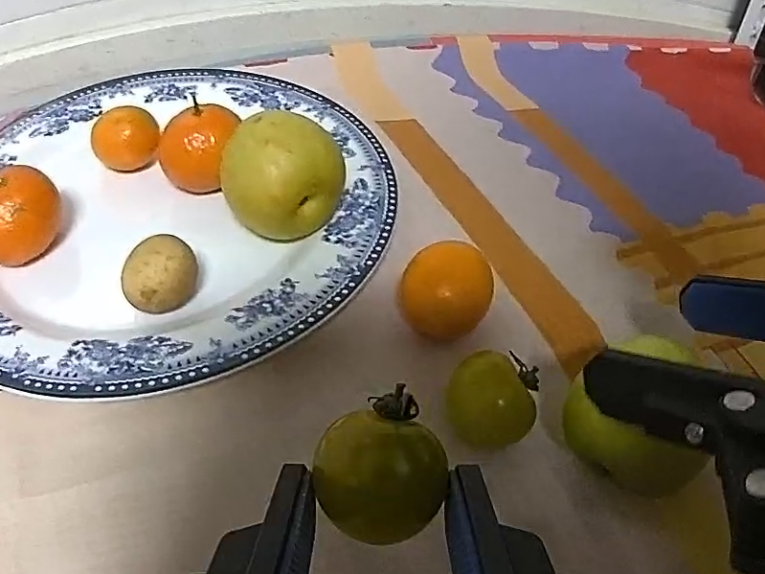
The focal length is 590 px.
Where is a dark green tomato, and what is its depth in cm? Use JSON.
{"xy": [380, 488], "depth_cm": 10.9}
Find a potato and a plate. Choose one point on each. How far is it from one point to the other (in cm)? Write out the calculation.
Potato: pixel (160, 276), depth ≈ 18.8 cm
Plate: pixel (41, 344), depth ≈ 18.0 cm
Difference in the image plane ≈ 4.9 cm
Depth difference = 18.8 − 18.0 = 0.8 cm
Straight-line distance = √(difference in the image plane² + depth difference²) = √(4.9² + 0.8²) = 5.0 cm
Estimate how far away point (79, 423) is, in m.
0.17
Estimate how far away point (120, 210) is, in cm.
23.8
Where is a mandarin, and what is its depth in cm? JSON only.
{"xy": [13, 214], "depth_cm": 19.4}
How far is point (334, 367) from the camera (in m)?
0.20
